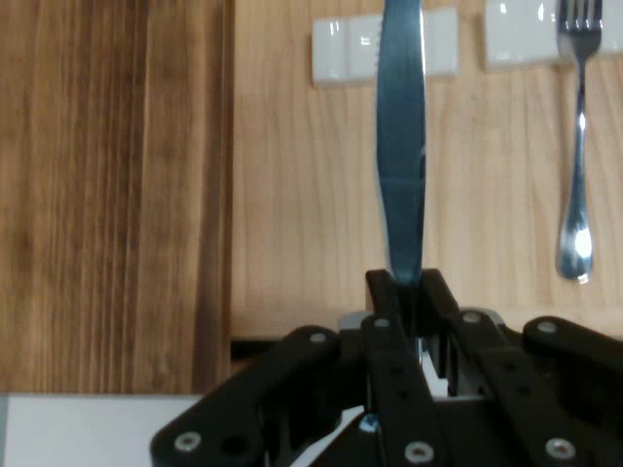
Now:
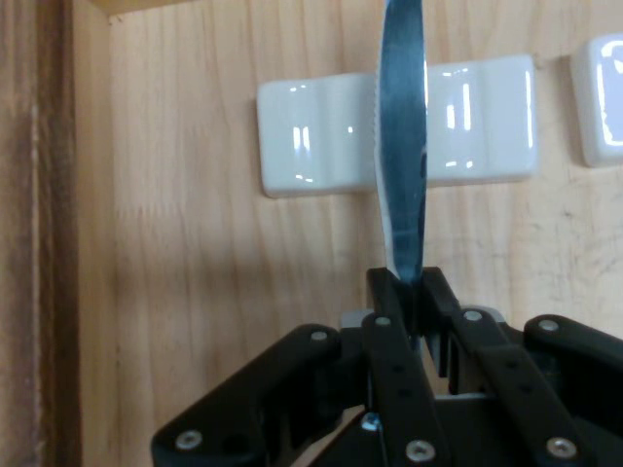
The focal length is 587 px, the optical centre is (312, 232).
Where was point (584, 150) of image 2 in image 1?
[484, 63]
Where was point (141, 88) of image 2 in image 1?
[245, 24]
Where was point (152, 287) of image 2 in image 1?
[244, 133]
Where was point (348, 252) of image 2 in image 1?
[355, 116]
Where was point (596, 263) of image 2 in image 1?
[485, 123]
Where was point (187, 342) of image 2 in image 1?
[262, 162]
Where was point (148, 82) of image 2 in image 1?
[249, 21]
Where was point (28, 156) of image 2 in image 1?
[220, 22]
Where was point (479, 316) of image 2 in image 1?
on the gripper
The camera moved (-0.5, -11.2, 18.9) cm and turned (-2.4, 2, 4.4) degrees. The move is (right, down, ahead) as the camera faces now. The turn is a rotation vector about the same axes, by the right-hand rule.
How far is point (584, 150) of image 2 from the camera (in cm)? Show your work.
Same point in image 1: (484, 63)
Lens distortion: small
With the camera's turn undone = (484, 63) rotated by (2.4, -2, -4.4) degrees = (450, 26)
Disparity in x = 450 - 584 = -134 px
Pixels from centre = 450 - 312 = 138 px
Depth = (focal length * move right - pixels from centre * move ahead) / disparity = (587 * (-0.5) - 138 * 18.9) / (-134) = (-293.5 - 2608.2) / (-134) = -2901.7 / (-134) = 21.7 cm
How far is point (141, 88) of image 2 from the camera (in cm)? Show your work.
Same point in image 1: (245, 24)
Lens distortion: small
With the camera's turn undone = (245, 24) rotated by (2.4, -2, -4.4) degrees = (206, 1)
Disparity in y = 1 - 88 = -87 px
Pixels from centre = 1 - 232 = -231 px
Depth = (focal length * move down - pixels from centre * move ahead) / disparity = (587 * (-11.2) - (-231) * 18.9) / (-87) = (-6574.4 - (-4365.9)) / (-87) = -2208.5 / (-87) = 25.4 cm
